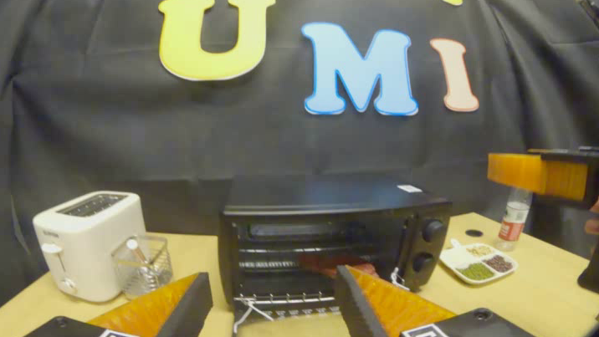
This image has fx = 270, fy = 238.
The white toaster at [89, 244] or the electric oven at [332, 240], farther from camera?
The electric oven.
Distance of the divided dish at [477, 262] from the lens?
Approximately 46.6 centimetres.
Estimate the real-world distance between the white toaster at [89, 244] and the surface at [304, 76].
Approximately 67.9 centimetres.
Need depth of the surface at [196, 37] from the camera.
Approximately 62.7 centimetres.
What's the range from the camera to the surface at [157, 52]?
Approximately 59.9 centimetres.
